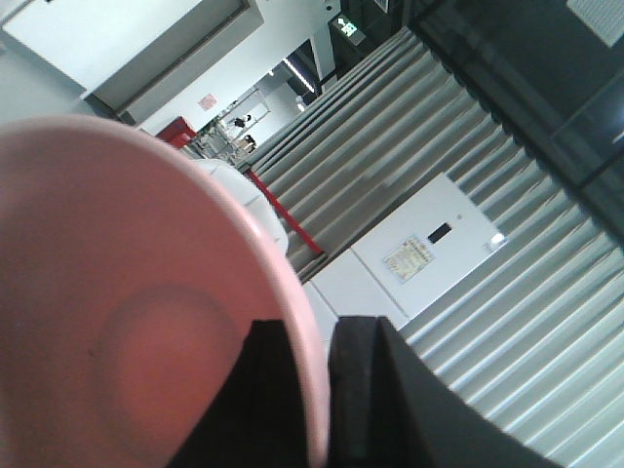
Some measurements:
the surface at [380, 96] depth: 3.87 metres.
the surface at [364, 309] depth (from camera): 2.89 metres.
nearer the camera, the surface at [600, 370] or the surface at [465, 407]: The surface at [465, 407].
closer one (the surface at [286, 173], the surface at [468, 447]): The surface at [468, 447].
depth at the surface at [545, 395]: 3.25 metres.
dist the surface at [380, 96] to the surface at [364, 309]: 1.84 metres.
